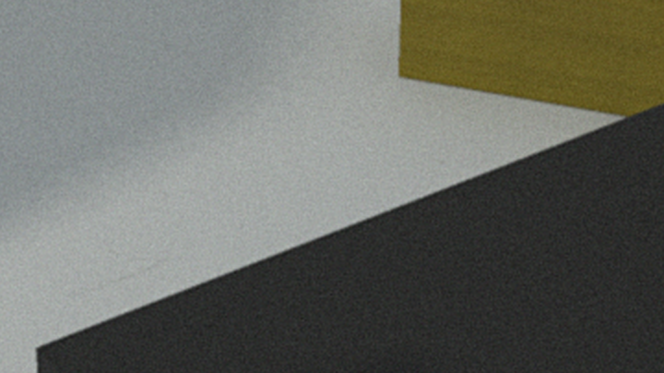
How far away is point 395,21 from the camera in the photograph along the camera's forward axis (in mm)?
680

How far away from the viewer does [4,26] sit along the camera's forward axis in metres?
0.675

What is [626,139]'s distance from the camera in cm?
54.3

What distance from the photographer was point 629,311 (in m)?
0.481

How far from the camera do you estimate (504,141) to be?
621mm

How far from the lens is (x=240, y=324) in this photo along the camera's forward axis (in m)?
0.476

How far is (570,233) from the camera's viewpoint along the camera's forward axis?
1.663ft

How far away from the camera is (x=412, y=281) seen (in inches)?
19.29
